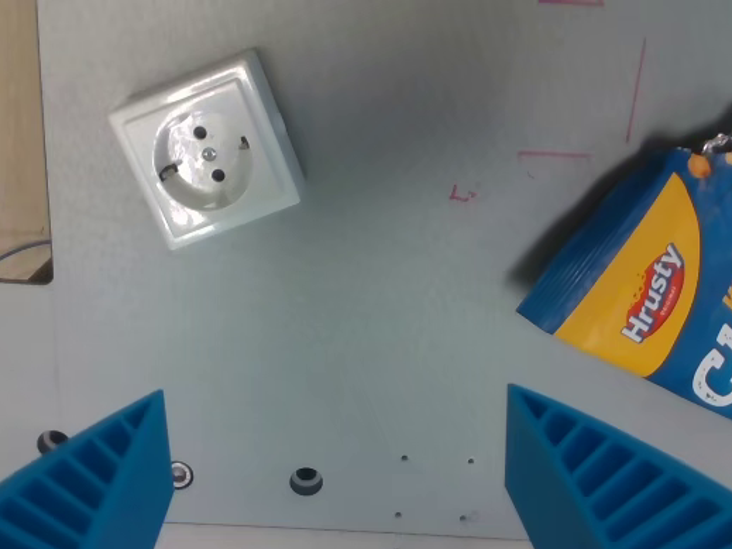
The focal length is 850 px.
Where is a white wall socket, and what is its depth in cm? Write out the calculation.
Location: (209, 154)
Endpoints: (138, 182), (283, 122)
Span in pixels = sqrt((283 - 138)^2 + (182 - 122)^2) = 157 px
Physical span ≈ 5.9 cm
Depth = focal length * physical span / span in pixels = 850 * 5.9 / 157 = 31.9 cm
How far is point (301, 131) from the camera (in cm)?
34.4
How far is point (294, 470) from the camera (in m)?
0.412
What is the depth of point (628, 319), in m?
0.353
